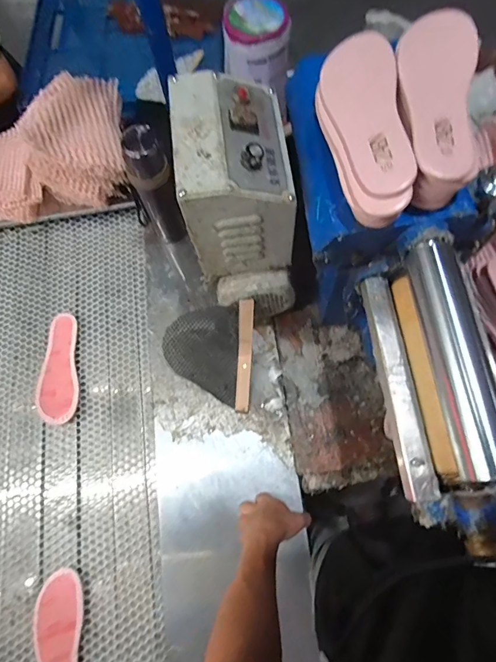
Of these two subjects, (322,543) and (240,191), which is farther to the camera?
(322,543)

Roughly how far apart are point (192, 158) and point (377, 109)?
0.213 meters

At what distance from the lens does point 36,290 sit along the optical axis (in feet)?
2.856

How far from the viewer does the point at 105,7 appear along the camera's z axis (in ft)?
3.476

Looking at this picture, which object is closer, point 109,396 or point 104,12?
point 109,396

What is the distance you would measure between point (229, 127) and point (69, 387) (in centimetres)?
58.0

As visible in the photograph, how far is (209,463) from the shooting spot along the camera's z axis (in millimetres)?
706

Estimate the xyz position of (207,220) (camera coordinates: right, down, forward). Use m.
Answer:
(-0.051, -0.138, 0.485)

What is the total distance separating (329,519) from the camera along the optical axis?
2.277 ft

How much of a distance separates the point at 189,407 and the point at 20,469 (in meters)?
0.351

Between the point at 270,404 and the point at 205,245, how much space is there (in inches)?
12.91

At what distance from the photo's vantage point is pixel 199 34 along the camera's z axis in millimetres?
1045

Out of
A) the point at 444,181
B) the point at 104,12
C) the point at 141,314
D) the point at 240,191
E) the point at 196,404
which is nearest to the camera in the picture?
the point at 444,181

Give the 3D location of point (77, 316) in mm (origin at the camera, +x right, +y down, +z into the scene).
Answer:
(-369, -32, 838)

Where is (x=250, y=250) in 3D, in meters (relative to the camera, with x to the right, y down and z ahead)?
(0.004, -0.116, 0.562)

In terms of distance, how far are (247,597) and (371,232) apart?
0.417 m

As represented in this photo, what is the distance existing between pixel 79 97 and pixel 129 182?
0.286 m

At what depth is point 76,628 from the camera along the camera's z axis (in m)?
0.657

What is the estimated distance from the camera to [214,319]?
79.9 cm

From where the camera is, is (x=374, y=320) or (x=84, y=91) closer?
(x=374, y=320)

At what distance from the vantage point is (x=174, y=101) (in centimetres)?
48.4

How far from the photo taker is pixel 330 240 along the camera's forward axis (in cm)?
45.1

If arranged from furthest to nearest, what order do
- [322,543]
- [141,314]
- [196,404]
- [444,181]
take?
[141,314]
[196,404]
[322,543]
[444,181]
